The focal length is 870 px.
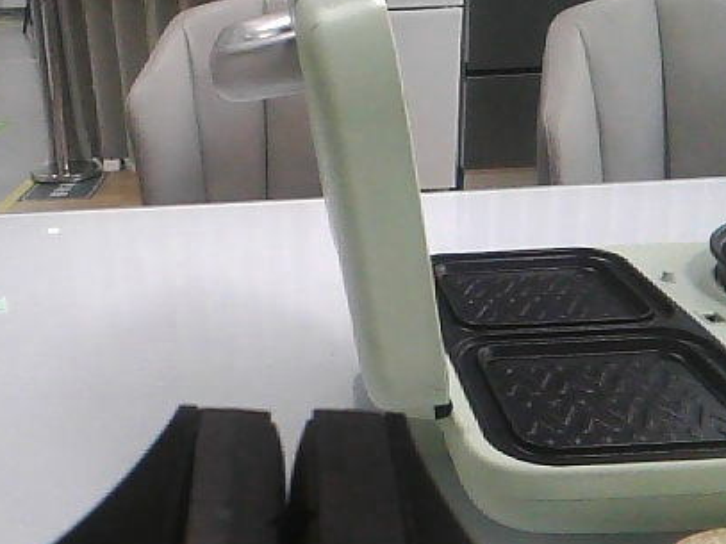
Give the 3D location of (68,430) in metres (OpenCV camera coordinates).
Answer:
(-0.172, 0.093, 0.500)

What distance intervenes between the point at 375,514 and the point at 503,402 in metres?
0.332

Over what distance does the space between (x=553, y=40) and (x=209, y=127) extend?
622 millimetres

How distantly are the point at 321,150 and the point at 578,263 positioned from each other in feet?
0.997

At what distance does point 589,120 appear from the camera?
1.381 m

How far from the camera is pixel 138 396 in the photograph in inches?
21.23

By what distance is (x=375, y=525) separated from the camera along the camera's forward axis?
0.090 m

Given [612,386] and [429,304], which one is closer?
[429,304]

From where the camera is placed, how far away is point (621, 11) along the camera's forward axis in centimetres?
141.6

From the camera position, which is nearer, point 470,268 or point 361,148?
point 361,148

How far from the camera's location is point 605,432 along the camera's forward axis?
0.398m

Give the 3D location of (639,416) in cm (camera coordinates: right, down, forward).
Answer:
(12.5, 6.6, 41.2)

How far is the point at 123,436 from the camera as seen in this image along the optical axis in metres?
0.497

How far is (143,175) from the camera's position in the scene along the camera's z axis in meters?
1.530

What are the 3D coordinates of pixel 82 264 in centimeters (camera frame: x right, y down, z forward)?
(-24.7, -0.6, 75.6)

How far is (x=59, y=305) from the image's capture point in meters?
0.673

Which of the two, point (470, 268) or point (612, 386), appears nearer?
point (612, 386)

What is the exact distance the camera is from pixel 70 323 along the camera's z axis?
641mm

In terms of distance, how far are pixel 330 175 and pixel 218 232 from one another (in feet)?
1.731

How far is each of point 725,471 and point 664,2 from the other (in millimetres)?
1232

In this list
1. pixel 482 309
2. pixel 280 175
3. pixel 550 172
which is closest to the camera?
pixel 482 309

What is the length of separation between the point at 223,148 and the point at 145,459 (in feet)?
5.127

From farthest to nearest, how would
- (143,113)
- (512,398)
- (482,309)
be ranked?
(143,113)
(482,309)
(512,398)
